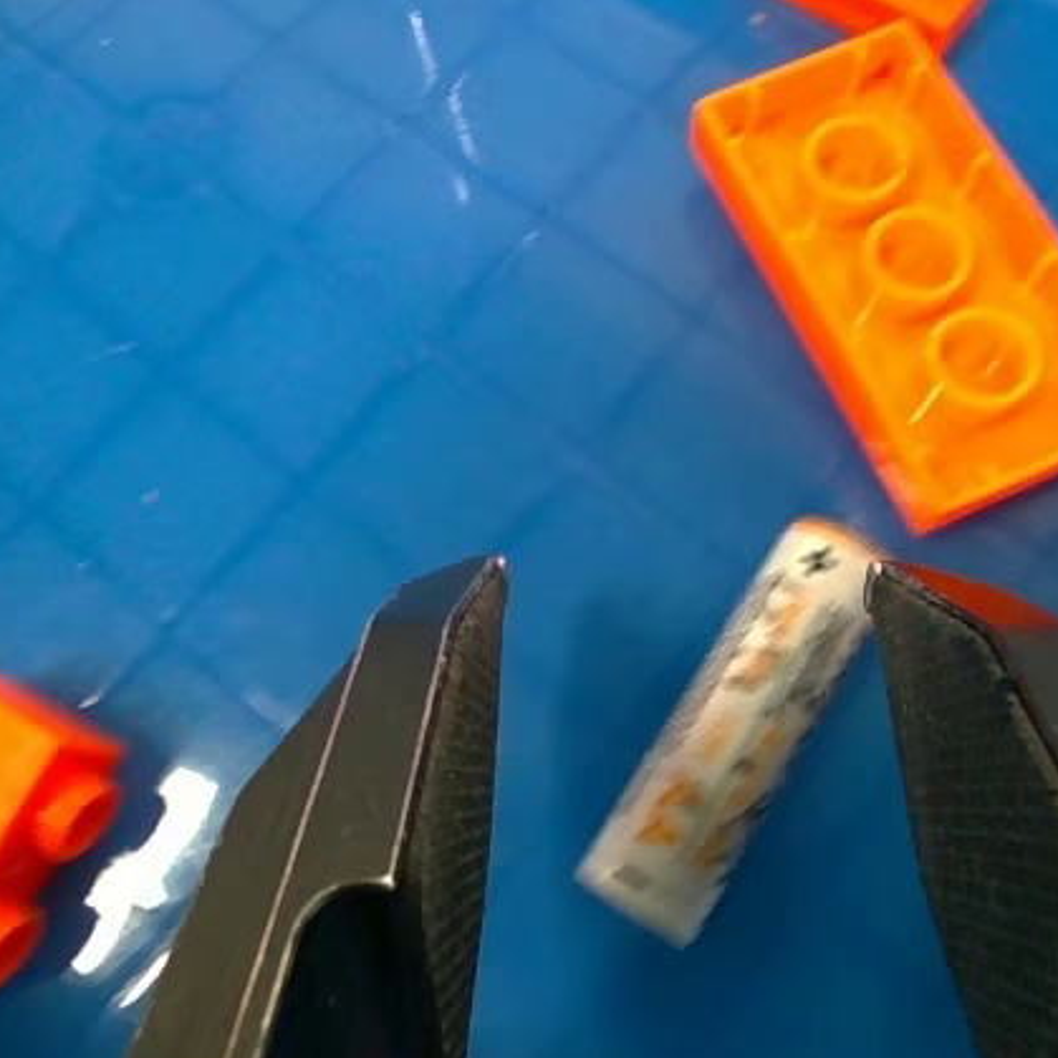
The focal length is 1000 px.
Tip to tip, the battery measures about 4.8 centimeters.
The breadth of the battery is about 1.3 centimeters.
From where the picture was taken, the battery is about 10.3 centimeters away.
